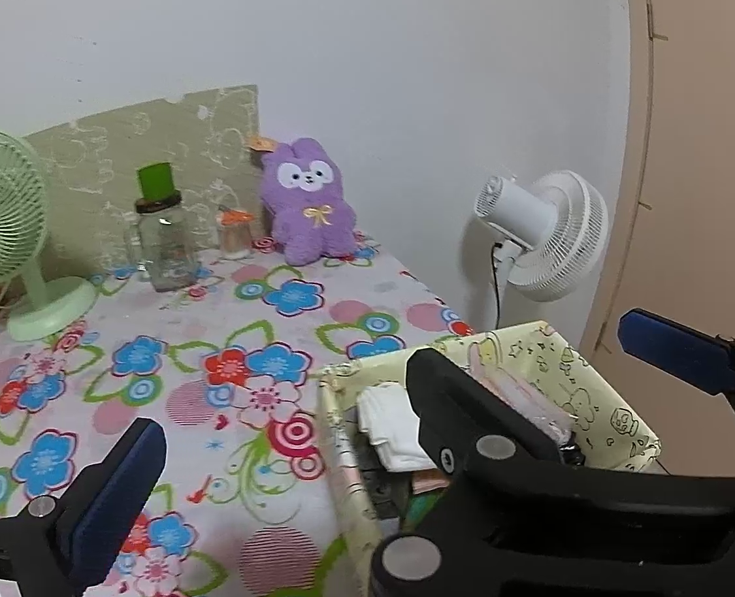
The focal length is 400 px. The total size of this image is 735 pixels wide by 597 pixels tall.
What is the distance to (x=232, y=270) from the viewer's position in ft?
1.978

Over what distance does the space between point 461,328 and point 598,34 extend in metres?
1.000

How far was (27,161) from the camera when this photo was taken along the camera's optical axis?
0.328 metres

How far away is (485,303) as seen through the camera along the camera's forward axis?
3.484 ft

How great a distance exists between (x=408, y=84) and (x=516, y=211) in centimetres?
31.7

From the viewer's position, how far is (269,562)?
230mm

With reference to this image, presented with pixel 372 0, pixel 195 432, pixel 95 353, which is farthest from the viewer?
pixel 372 0

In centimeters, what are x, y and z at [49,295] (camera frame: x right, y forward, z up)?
(-50.6, 49.9, 0.9)

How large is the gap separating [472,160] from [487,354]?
653 millimetres

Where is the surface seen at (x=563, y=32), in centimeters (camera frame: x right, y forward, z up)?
(51.6, 76.4, 66.7)

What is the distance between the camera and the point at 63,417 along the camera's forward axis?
0.322m

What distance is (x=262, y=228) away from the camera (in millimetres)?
717

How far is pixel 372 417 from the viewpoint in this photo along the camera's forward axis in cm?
22.9

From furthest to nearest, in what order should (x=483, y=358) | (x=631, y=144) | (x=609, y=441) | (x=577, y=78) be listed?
(x=631, y=144), (x=577, y=78), (x=483, y=358), (x=609, y=441)

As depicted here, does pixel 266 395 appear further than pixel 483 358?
Yes

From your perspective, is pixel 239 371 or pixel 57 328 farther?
pixel 57 328

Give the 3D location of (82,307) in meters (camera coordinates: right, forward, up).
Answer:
(-0.429, 0.499, -0.011)

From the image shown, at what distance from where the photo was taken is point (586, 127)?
93.0 centimetres

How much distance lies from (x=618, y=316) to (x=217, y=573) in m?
1.324

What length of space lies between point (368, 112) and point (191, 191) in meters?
0.352

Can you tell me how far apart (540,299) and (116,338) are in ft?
2.537

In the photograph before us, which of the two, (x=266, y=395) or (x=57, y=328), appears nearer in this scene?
(x=266, y=395)

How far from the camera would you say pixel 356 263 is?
62.0cm
